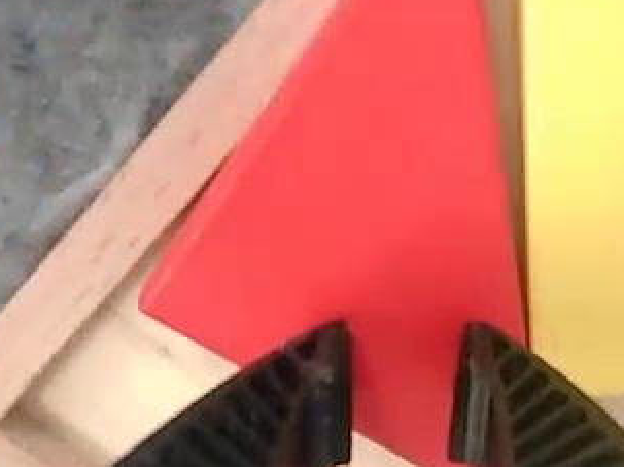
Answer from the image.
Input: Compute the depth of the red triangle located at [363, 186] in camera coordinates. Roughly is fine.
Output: 12cm
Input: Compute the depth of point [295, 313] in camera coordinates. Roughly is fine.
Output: 13cm
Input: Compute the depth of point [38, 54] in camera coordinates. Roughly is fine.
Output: 12cm
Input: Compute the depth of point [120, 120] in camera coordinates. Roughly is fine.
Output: 13cm
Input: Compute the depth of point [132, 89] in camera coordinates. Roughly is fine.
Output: 12cm
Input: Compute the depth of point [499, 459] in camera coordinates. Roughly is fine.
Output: 10cm
